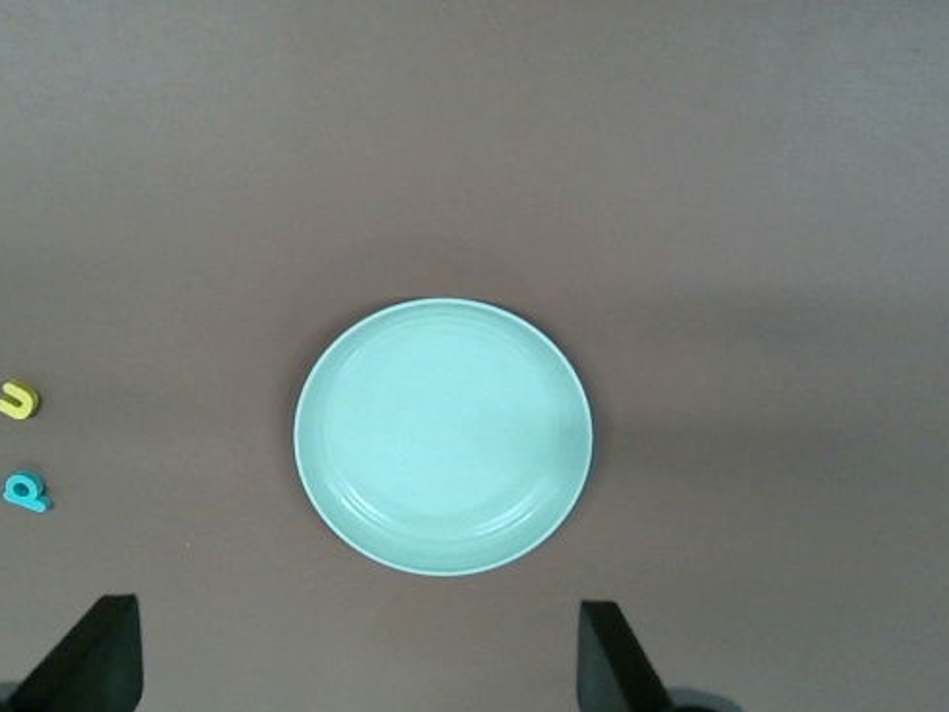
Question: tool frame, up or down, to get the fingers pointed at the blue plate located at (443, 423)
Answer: Down.

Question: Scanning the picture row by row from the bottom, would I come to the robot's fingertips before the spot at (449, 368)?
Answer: Yes.

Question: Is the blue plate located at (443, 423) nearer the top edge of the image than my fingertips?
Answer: Yes.

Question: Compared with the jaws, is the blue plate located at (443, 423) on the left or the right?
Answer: Right.

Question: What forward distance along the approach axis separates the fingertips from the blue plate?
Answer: 351 millimeters.

